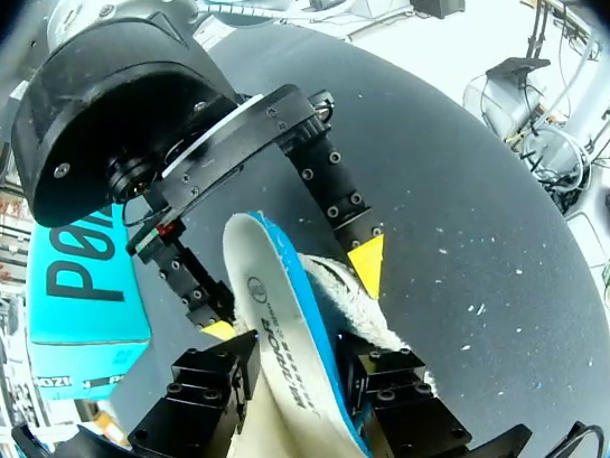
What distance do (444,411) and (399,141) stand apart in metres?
0.163

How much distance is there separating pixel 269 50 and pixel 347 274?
31.1 cm

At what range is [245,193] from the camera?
0.197 m

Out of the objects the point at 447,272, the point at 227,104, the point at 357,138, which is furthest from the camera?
the point at 357,138

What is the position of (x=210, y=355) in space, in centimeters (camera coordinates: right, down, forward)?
(-3.6, 4.8, 7.6)

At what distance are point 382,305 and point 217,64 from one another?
0.407 meters

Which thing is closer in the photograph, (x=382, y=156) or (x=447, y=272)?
(x=447, y=272)

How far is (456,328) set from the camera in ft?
0.367

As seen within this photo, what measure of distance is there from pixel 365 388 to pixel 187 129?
110mm

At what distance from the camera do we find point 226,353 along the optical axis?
80mm

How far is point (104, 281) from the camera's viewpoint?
0.197 meters

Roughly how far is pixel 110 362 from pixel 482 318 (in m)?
0.369

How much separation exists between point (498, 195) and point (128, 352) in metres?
0.383

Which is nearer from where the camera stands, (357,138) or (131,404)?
(357,138)

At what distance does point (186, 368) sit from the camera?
65mm

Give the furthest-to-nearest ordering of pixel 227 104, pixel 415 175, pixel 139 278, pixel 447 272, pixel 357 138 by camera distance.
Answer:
pixel 139 278 → pixel 357 138 → pixel 415 175 → pixel 447 272 → pixel 227 104

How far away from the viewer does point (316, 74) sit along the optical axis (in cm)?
20.6

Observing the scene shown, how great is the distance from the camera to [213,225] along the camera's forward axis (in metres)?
0.203

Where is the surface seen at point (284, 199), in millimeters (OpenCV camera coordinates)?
(-15, -22, 179)

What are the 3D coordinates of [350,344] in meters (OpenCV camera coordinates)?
(0.019, 0.047, 0.088)

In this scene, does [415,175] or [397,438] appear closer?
[397,438]

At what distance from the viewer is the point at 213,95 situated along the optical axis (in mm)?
72

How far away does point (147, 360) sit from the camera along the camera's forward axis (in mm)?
207
